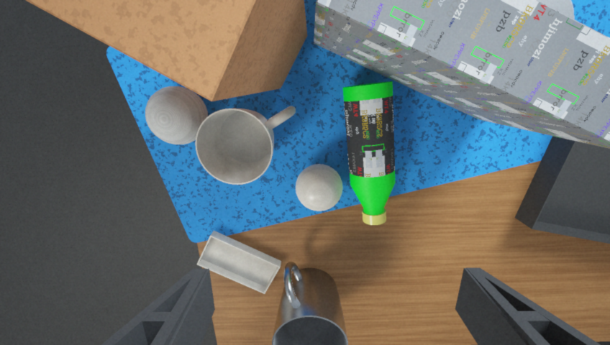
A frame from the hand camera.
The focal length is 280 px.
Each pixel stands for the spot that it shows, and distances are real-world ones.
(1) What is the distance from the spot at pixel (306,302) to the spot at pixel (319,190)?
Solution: about 14.6 centimetres
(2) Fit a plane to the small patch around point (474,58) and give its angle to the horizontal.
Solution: about 0°
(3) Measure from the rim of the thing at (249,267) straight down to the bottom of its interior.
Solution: about 1.3 centimetres
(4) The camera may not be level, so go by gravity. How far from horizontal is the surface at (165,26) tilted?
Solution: about 0°
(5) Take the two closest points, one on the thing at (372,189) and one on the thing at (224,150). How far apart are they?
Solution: about 5.6 centimetres
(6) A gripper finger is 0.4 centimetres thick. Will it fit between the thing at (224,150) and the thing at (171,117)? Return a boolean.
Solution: true
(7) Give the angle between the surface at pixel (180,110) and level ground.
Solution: about 35°
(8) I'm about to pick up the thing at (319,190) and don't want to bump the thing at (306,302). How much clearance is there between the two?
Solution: about 8.2 centimetres
